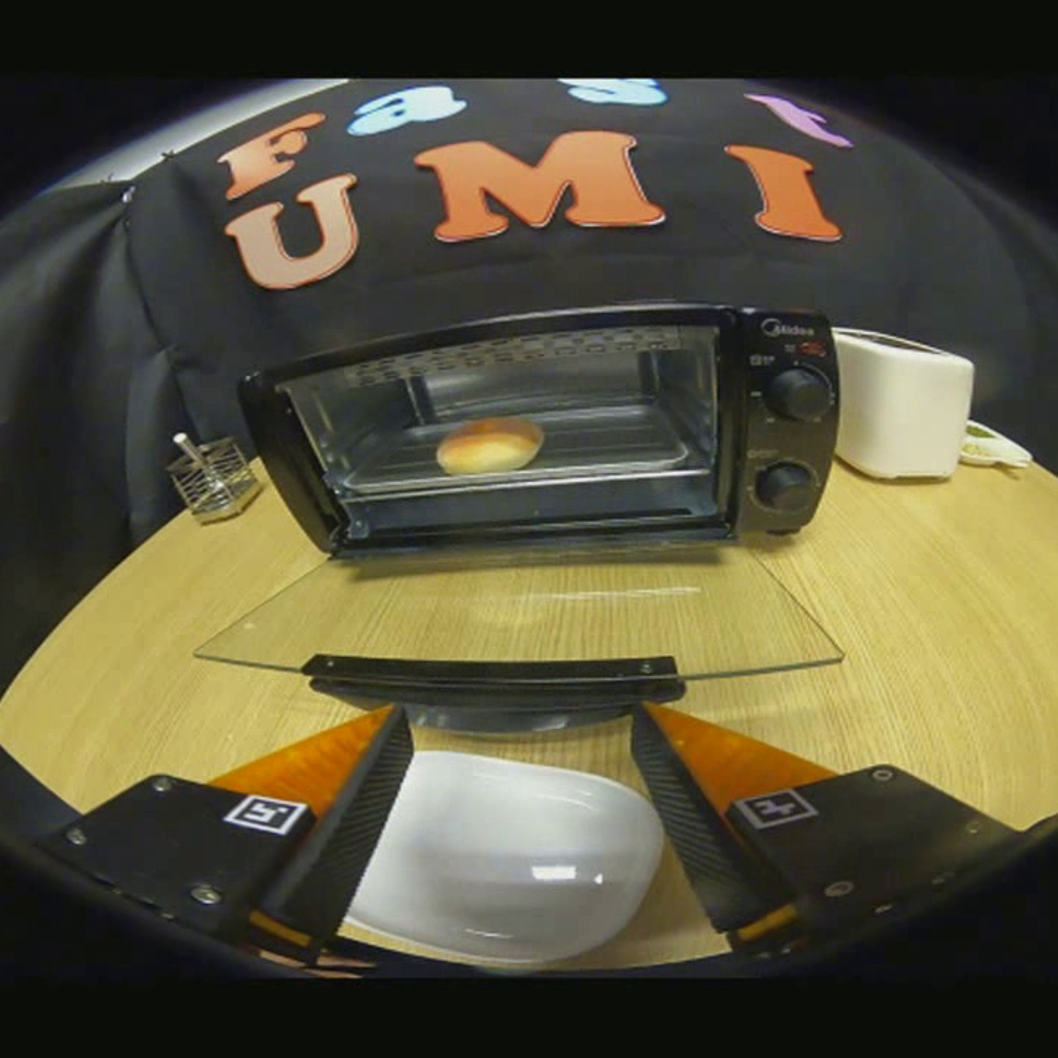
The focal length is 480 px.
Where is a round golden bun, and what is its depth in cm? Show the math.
Location: (490, 445)
Opposite edges: (436, 449), (542, 443)
Size in pixels = sqrt((542 - 436)**2 + (449 - 443)**2) = 106 px
True size ~ 7.6 cm
Distance = focal length * true size / size in pixels = 480 * 7.6 / 106 = 34.4 cm
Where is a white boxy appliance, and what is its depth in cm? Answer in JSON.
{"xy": [904, 404], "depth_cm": 28.9}
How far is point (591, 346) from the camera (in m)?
0.25
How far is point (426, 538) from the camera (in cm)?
35.9
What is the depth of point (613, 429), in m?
0.38
